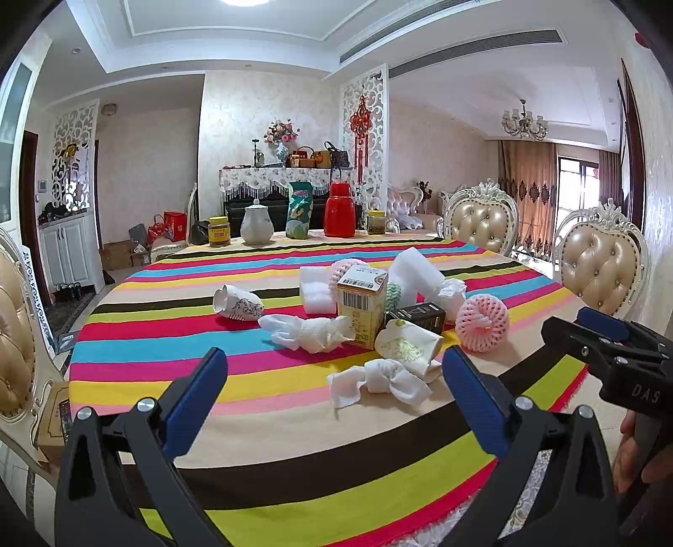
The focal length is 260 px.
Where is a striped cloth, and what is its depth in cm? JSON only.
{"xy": [279, 468], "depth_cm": 16.5}
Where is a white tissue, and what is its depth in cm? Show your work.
Position in the image: (321, 335)
Edges: (306, 319), (306, 350)
Size in the image = 350 − 319 = 31 px
Real size ≈ 3.9 cm
Depth = focal length × real size ÷ size in the image = 260 × 3.9 ÷ 31 = 32.7 cm
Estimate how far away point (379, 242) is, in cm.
103.1
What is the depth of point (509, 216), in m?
1.217
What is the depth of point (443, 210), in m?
4.073
